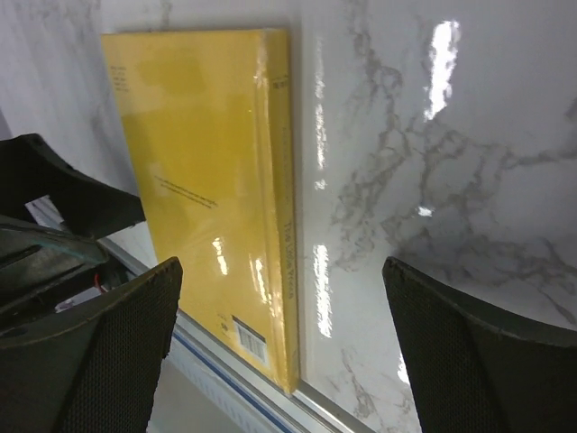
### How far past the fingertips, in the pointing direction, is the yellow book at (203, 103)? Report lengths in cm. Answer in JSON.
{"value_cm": 6.3}

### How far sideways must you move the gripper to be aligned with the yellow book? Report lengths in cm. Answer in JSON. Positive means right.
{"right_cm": -3.6}

